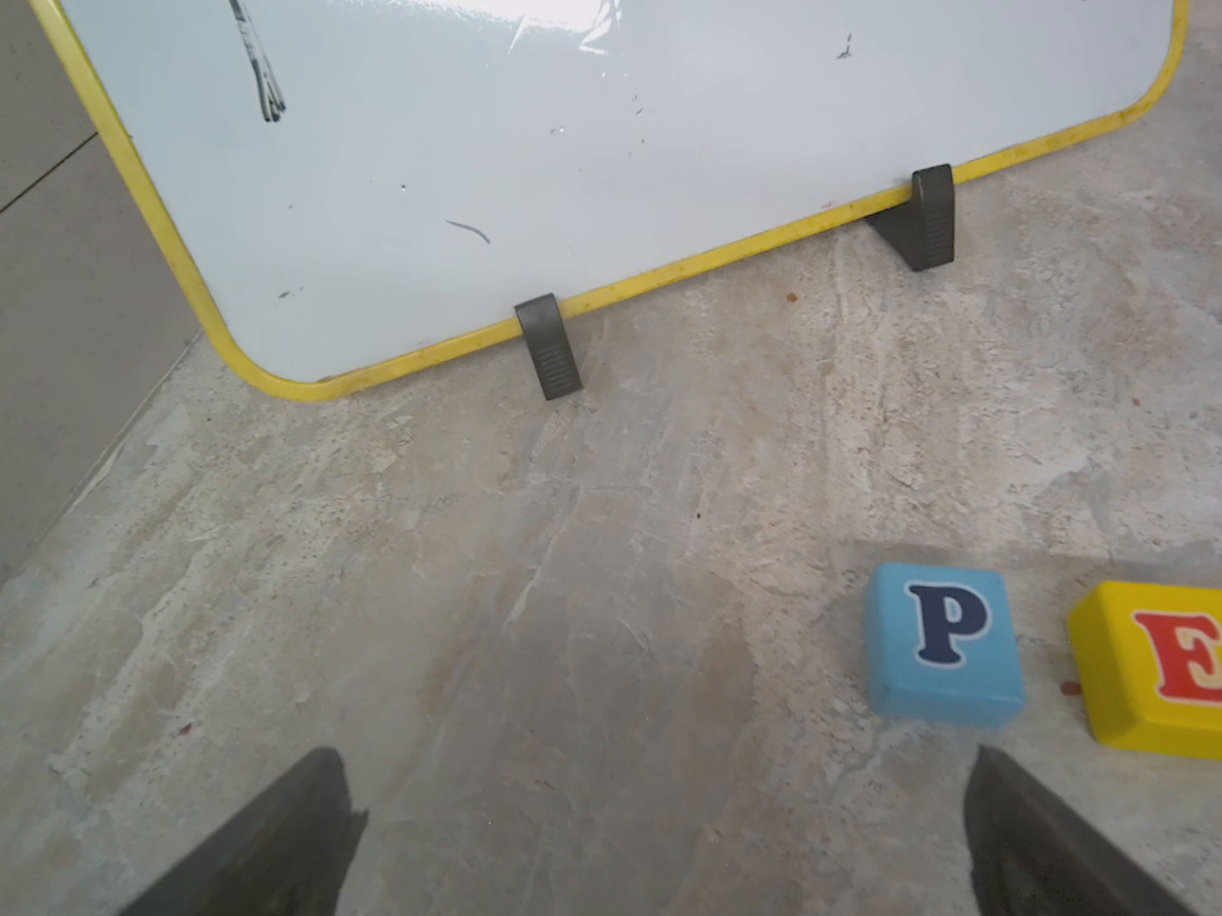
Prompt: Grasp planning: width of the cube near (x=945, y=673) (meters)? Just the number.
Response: 0.031

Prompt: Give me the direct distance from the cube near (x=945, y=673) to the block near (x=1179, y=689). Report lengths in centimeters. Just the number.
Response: 4.5

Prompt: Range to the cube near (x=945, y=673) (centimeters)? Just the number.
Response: 13.5

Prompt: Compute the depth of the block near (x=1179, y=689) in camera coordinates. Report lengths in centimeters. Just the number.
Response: 12.8

